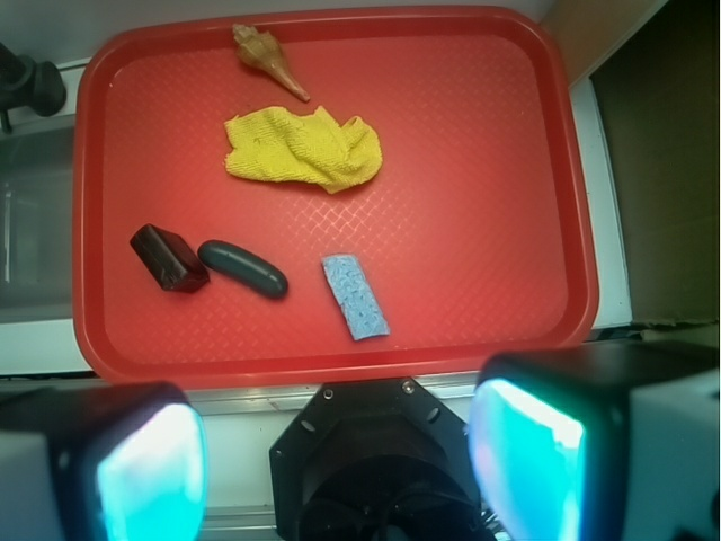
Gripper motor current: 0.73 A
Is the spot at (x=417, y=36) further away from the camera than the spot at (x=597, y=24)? Yep.
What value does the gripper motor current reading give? 0.73 A
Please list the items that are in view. Tray, shell, cloth, dark block, dark elongated object, blue sponge-like piece, gripper parts.
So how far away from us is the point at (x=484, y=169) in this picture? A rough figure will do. Around 29 cm.
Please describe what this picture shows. The picture shows a red tray viewed from above, holding a shell, a yellow cloth, a dark block, a dark rounded elongated object and a blue sponge-like piece, with parts of a gripper visible at the bottom.
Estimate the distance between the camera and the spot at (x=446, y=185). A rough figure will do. I'd estimate 29 cm.
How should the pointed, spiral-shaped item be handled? Gently, without squeezing hard.
